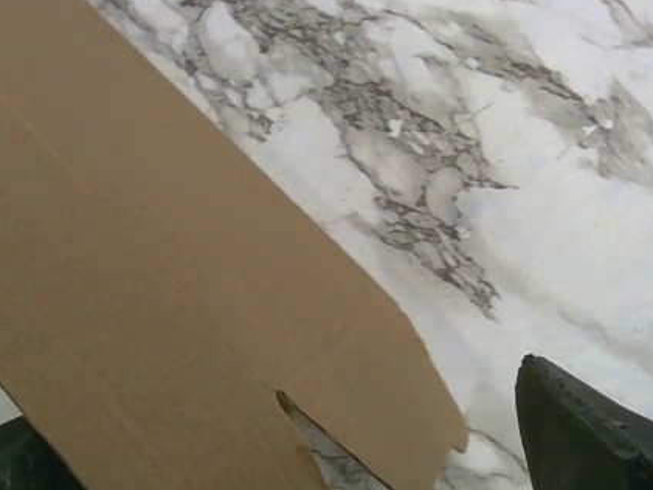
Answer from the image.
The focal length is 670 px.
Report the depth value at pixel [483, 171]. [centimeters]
It's 29.1 cm away.

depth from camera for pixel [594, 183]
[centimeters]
The depth is 28.9 cm.

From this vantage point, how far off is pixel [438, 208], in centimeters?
Estimated at 28.7 cm.

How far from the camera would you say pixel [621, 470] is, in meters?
0.084 m or so.

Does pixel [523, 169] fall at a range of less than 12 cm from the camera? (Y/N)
N

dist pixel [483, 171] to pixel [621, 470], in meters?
roughly 0.218 m

